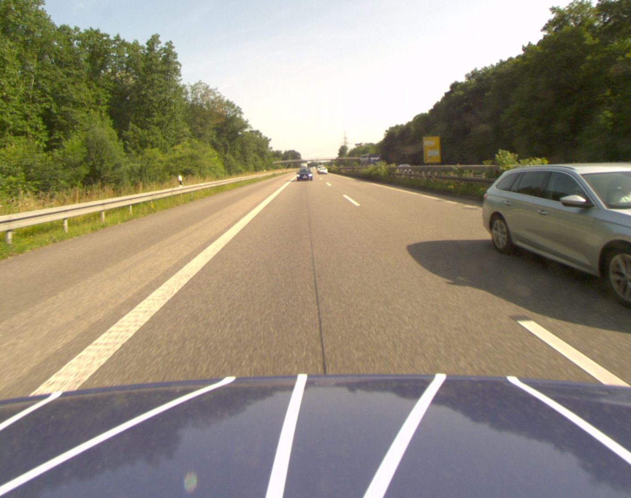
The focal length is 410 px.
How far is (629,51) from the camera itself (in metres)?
45.5

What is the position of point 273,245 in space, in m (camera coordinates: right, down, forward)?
(-0.94, -0.12, 8.90)

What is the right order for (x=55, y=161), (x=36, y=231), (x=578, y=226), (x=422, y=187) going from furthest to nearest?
(x=55, y=161), (x=422, y=187), (x=36, y=231), (x=578, y=226)

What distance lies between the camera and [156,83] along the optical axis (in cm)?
6616

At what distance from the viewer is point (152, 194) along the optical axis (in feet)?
56.9

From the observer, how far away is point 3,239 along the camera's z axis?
8.94m

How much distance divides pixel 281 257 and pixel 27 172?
1022 inches

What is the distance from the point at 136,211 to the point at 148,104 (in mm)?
69762

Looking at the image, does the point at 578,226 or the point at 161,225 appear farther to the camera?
the point at 161,225

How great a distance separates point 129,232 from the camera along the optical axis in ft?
37.1

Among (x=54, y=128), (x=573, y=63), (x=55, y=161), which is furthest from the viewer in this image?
(x=54, y=128)

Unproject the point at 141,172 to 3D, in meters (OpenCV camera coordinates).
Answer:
(-17.68, -7.77, 39.93)

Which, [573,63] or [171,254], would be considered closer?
[171,254]

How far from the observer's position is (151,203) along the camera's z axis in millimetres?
15962

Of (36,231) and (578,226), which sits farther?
(36,231)

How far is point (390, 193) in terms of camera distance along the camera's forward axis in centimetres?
2252

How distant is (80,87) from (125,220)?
57949mm

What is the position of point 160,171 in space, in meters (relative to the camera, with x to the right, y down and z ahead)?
(-14.39, -7.24, 36.63)

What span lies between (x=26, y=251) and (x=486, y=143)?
8087 centimetres

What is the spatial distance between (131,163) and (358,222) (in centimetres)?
3701

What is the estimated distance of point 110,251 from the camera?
8.85 m

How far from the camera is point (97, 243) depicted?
32.2 ft

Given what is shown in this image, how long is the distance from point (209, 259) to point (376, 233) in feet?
13.5
